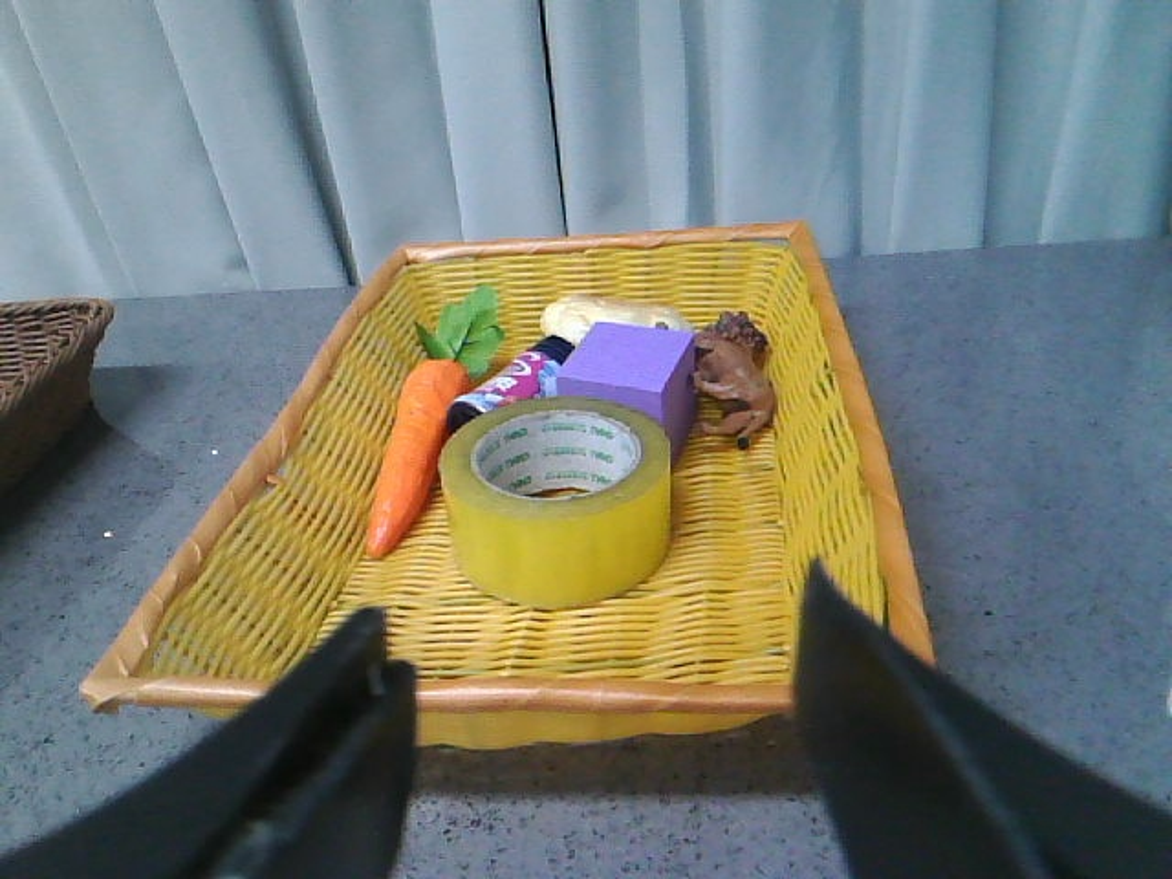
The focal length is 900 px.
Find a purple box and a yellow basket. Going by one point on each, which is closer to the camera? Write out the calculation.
Purple box: pixel (627, 379), depth: about 47.2 cm
Yellow basket: pixel (277, 577), depth: about 40.3 cm
Compare the depths: 40.3 < 47.2
Closer: yellow basket
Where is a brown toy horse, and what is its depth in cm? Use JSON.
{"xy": [733, 376], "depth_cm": 51.7}
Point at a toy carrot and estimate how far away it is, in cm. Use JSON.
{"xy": [412, 449], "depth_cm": 49.2}
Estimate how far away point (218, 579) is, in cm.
37.4
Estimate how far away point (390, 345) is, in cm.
57.2
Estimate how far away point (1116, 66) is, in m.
0.653
